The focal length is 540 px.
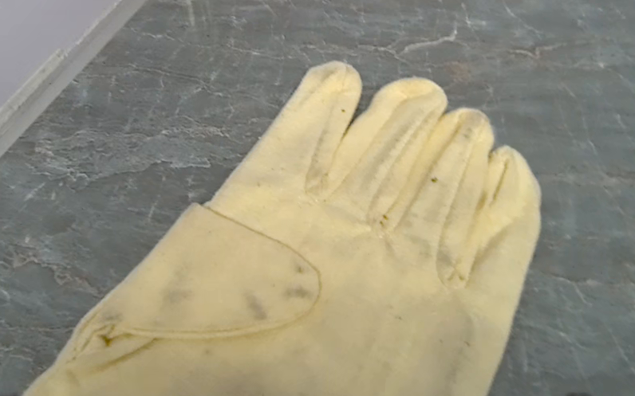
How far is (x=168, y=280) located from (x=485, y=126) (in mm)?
156

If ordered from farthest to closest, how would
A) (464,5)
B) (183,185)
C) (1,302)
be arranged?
(464,5) > (183,185) > (1,302)

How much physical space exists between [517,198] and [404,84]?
0.080 meters

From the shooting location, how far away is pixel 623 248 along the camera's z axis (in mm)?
238

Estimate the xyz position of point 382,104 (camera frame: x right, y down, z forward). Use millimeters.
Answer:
(33, -46, 277)

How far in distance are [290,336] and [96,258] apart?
3.69 inches

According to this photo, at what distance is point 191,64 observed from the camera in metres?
0.320

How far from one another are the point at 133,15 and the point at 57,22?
0.213 ft

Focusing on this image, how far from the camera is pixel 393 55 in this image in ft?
1.052

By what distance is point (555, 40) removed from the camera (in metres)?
0.326

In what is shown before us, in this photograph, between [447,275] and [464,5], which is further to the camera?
[464,5]

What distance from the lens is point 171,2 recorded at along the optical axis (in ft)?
1.197

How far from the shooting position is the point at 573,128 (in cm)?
28.1

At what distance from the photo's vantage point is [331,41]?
0.332 m

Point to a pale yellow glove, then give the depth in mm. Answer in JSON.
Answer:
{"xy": [293, 315], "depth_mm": 211}

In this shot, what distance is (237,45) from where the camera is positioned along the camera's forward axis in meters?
0.331

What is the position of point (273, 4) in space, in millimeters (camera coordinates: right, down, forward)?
(-31, -128, 361)

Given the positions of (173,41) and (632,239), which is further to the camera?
(173,41)
